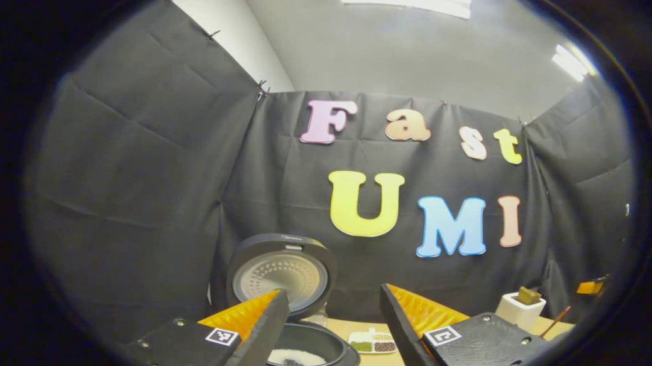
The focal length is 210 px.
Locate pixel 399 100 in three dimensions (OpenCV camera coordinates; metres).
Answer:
(0.491, -0.644, 1.201)

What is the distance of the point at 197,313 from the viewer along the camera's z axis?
0.623 metres

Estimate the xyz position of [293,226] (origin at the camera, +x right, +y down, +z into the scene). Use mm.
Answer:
(-159, 243, 954)

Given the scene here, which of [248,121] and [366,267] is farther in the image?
[248,121]

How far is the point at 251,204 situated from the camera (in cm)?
101.6

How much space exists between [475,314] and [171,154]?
1.799 metres

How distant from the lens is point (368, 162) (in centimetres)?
104.6

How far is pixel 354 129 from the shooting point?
1149 millimetres

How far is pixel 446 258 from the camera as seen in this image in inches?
31.14

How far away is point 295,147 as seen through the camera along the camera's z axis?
1141 mm

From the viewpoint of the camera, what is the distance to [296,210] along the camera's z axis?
3.235ft

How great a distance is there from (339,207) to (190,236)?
2.439 ft

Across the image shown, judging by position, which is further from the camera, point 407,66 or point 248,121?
point 407,66

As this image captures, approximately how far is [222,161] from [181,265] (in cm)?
67.1

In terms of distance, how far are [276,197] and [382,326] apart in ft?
3.012

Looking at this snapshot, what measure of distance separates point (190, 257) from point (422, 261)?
1102 millimetres

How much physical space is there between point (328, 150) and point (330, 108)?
37.8 cm

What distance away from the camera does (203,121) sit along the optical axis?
883 mm

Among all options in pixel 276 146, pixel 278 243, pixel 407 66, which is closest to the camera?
pixel 278 243

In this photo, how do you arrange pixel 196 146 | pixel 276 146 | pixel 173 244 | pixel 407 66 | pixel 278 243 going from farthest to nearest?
pixel 407 66
pixel 276 146
pixel 196 146
pixel 173 244
pixel 278 243

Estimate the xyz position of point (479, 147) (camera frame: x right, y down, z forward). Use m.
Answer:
(0.941, -0.263, 0.962)

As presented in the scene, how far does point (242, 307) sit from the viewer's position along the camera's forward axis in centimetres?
10.8

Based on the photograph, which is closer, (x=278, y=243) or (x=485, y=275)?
(x=278, y=243)
